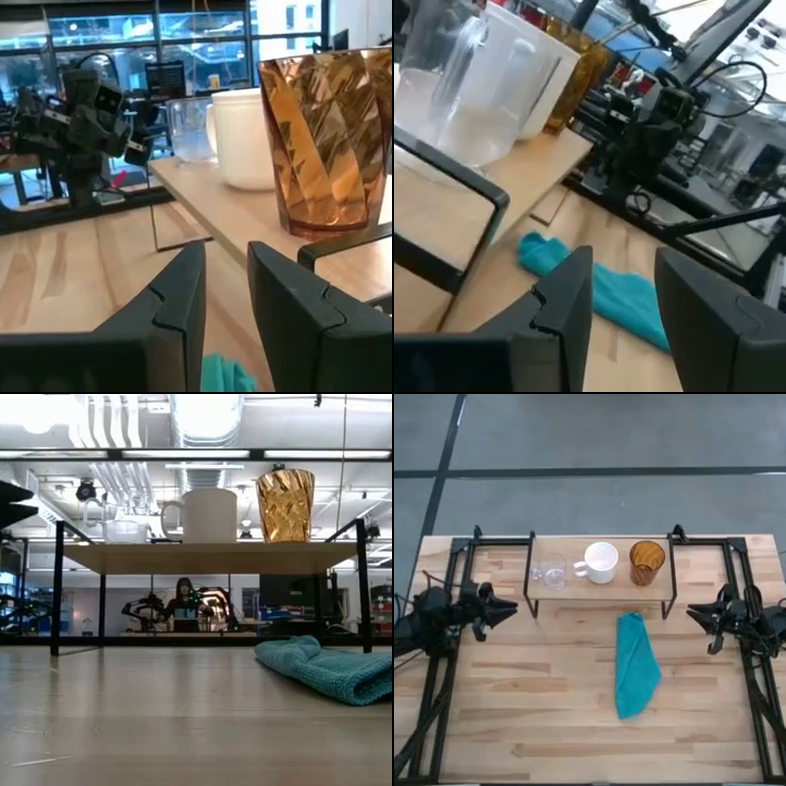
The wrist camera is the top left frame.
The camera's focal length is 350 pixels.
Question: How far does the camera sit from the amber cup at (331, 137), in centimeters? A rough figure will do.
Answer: approx. 20 centimeters

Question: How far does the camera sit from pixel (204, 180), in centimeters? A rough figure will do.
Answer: approx. 39 centimeters

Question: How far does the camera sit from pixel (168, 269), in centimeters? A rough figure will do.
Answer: approx. 8 centimeters

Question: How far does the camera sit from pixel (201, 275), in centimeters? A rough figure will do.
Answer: approx. 8 centimeters

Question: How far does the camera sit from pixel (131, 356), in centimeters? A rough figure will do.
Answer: approx. 3 centimeters

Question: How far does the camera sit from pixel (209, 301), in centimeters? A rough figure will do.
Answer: approx. 42 centimeters

